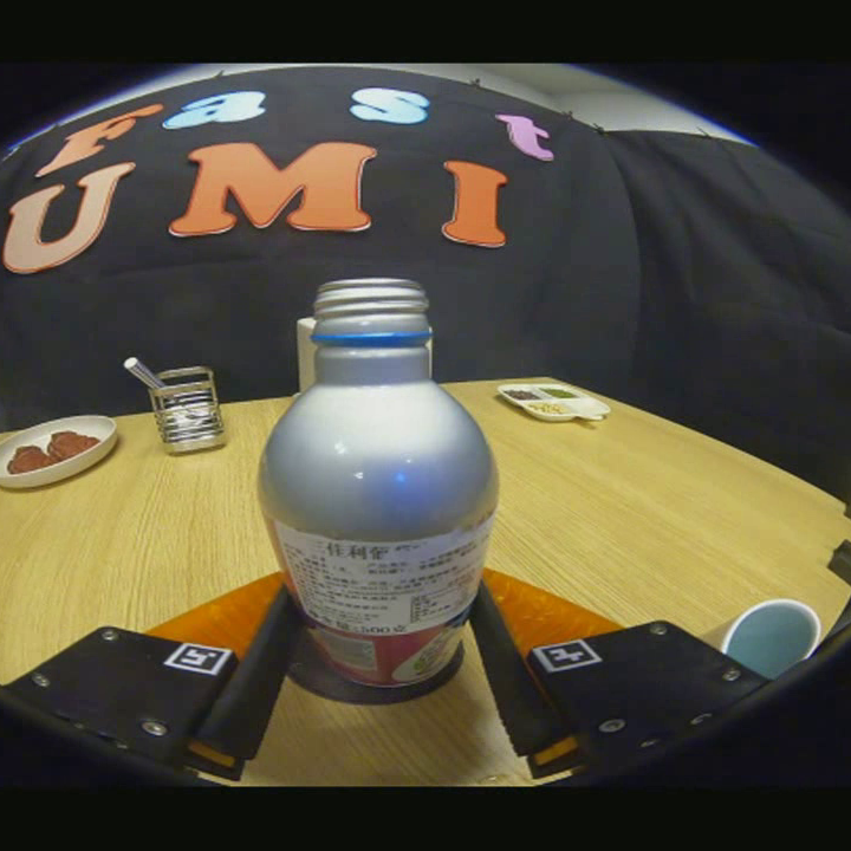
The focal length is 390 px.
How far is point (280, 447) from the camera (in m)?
0.089
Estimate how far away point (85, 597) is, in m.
0.168
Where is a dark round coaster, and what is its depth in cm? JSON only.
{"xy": [323, 687], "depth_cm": 13.0}
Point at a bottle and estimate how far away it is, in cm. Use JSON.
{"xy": [376, 468], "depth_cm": 7.9}
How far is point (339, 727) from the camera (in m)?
0.112
